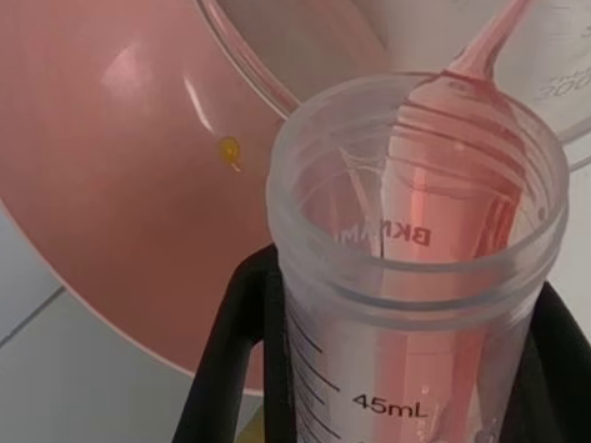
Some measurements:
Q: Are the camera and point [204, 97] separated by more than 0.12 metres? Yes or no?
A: Yes
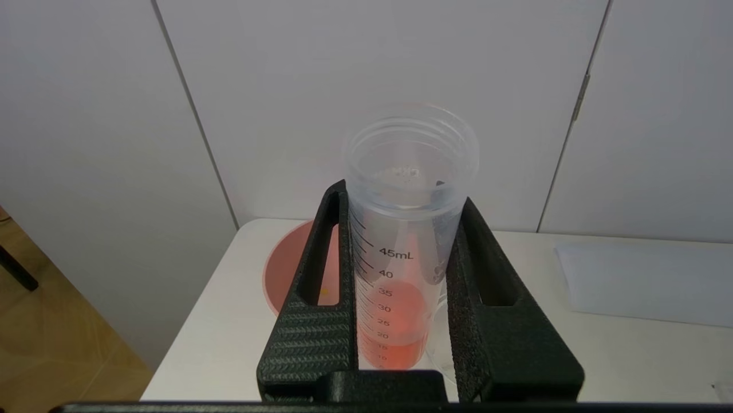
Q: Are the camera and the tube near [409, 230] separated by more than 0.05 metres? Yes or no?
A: Yes
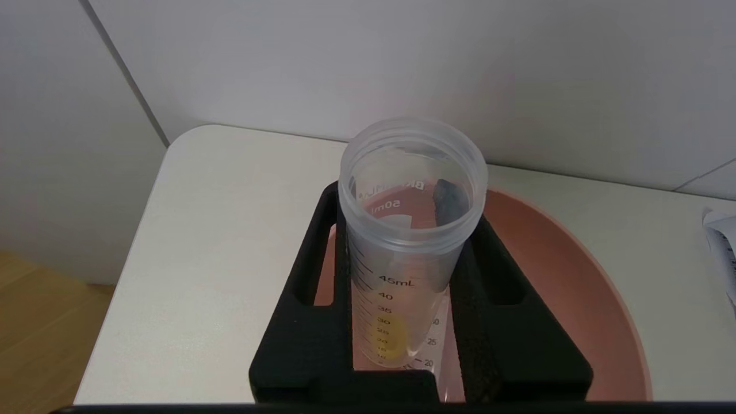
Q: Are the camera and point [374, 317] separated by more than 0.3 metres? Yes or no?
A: No
